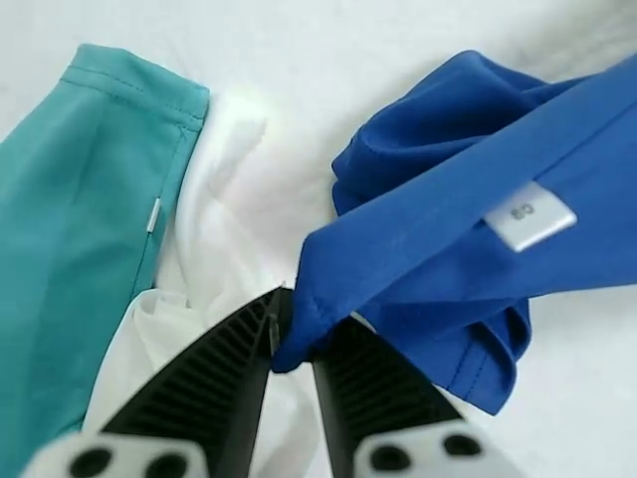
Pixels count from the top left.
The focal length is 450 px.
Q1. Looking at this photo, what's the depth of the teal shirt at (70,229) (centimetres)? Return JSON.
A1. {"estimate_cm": 17.5}

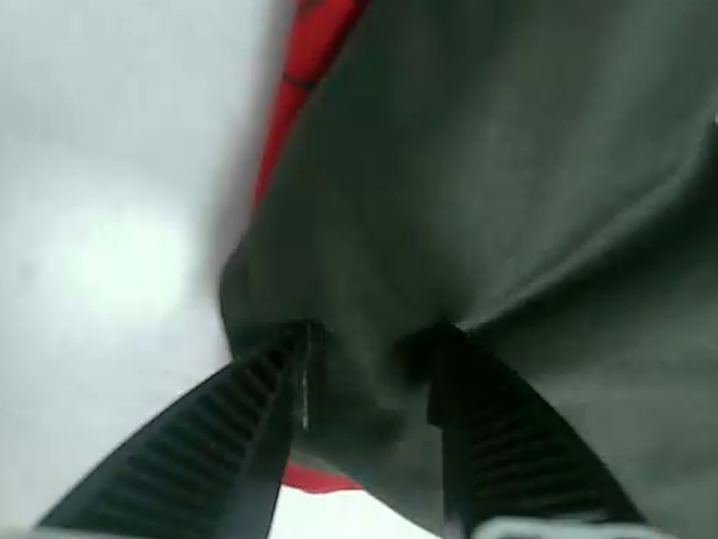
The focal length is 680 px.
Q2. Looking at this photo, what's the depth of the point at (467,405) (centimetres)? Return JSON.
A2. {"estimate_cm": 10.7}

